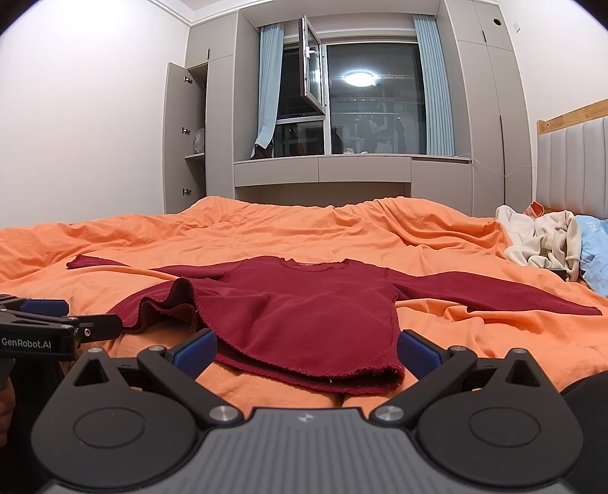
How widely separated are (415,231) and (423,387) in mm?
972

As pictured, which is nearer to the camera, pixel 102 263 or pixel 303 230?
pixel 102 263

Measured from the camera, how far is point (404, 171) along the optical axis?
1.82 meters

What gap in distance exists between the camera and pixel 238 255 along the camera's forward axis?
785mm

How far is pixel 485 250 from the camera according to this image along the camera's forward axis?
77.6cm

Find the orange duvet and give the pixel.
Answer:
(266, 236)

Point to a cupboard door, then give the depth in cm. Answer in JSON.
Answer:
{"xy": [175, 137], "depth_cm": 205.5}

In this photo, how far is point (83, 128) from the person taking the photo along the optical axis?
1.20m

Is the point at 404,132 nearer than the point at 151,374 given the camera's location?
No

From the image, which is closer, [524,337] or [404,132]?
[524,337]

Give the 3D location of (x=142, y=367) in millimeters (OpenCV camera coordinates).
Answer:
(-52, 33, 73)

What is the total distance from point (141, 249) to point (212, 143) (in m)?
1.55

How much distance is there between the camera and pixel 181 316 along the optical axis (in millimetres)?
240

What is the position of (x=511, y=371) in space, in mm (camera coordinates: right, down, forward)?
(65, 35, 67)

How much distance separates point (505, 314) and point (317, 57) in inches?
105.36

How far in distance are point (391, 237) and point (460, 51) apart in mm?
1822

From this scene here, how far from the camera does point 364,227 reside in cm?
104.5

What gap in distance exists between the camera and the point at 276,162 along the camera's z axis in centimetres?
201.8

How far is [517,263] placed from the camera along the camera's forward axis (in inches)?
21.94
